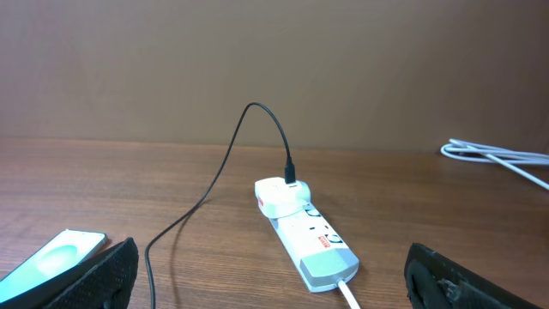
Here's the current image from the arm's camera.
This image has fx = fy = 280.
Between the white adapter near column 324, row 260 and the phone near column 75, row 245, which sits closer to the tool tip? The white adapter is nearer.
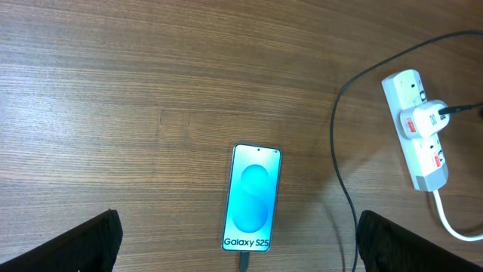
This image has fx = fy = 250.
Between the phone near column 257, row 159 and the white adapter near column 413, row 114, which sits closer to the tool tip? The phone is nearer.
